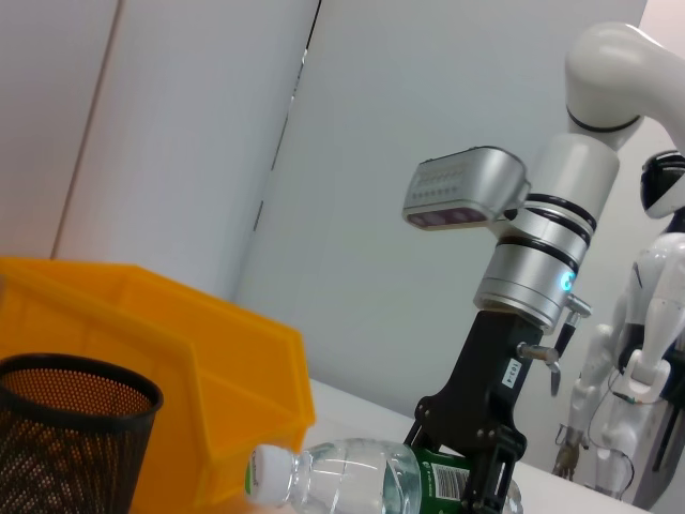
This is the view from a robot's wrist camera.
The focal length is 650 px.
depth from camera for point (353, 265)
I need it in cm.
I'd say 87.5 centimetres.
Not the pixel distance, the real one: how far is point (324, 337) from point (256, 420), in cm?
Roughly 37.7 centimetres.
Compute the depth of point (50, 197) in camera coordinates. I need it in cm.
The camera is 50.4 centimetres from point (50, 197).
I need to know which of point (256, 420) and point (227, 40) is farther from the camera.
Point (227, 40), by depth.
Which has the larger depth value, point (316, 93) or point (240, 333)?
My answer is point (316, 93).
